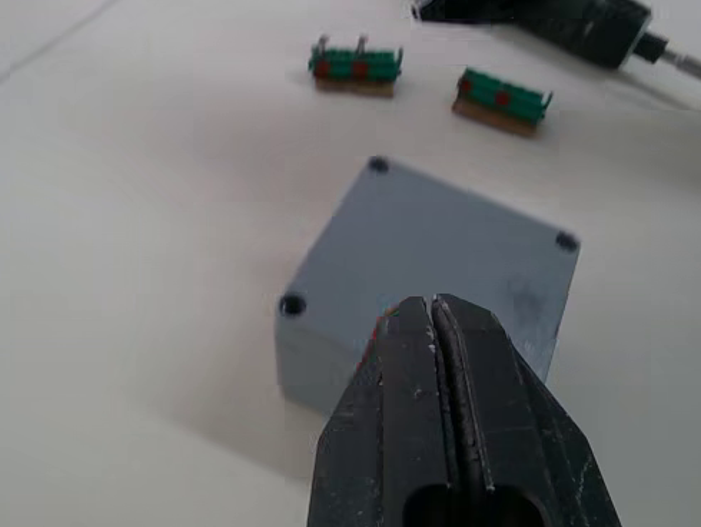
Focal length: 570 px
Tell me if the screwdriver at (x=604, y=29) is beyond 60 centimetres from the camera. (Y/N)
N
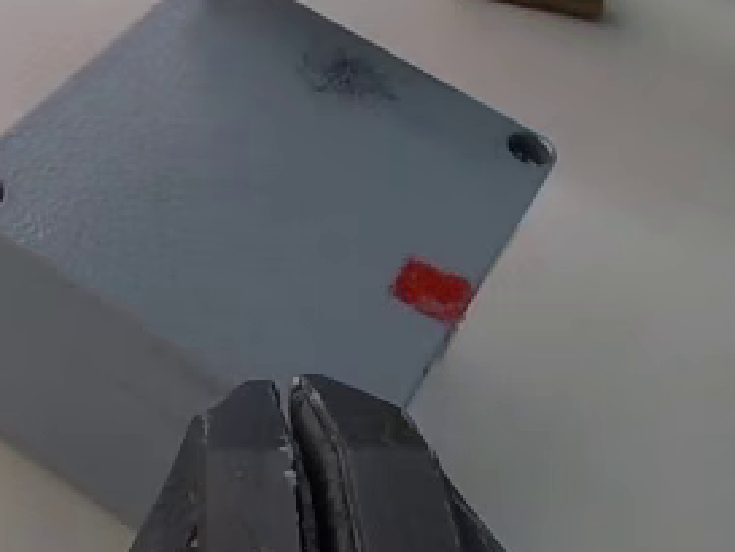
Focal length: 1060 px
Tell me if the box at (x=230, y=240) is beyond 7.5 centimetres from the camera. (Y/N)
Y
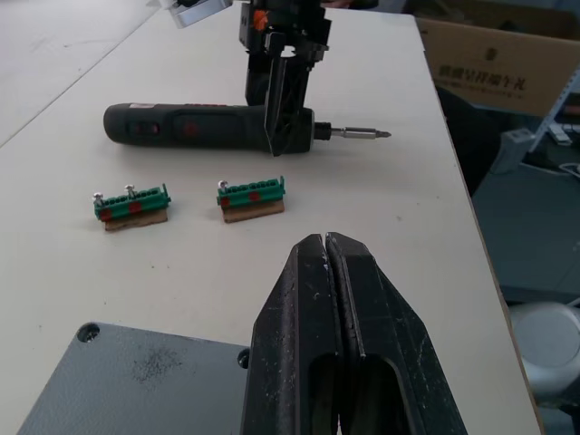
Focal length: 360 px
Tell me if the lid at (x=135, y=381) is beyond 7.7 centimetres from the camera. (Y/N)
Y
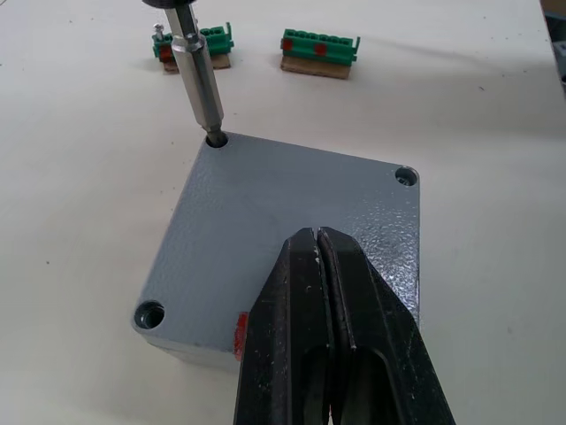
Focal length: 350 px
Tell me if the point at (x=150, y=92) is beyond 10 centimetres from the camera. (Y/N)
Y
